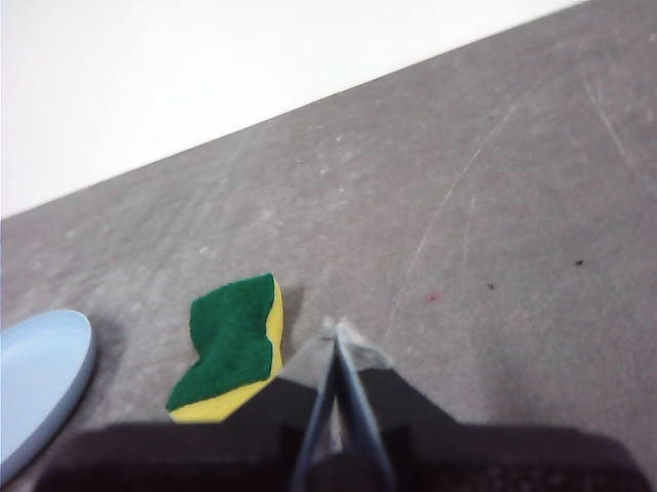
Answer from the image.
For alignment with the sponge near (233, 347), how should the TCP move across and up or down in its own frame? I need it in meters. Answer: left: 0.064 metres; down: 0.091 metres
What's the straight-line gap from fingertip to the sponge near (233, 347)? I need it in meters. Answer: 0.178 metres
